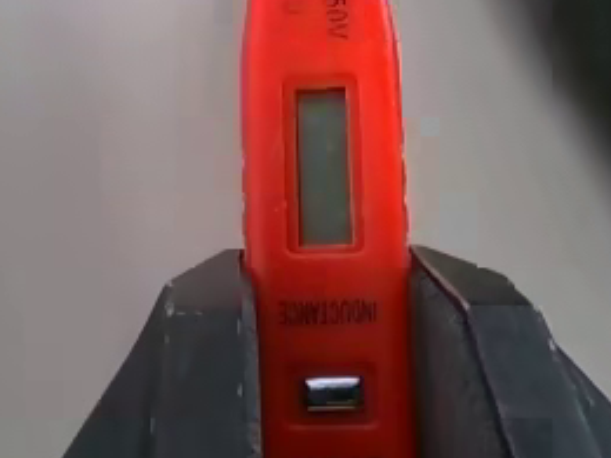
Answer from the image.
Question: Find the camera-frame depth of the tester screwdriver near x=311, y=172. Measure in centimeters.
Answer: 8.9 cm.

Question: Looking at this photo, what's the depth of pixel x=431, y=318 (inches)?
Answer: 3.3 in.

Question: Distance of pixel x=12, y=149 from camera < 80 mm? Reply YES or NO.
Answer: NO

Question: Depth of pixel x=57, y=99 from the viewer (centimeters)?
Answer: Looks like 11.6 cm.

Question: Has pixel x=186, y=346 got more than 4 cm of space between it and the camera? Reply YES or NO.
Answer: YES

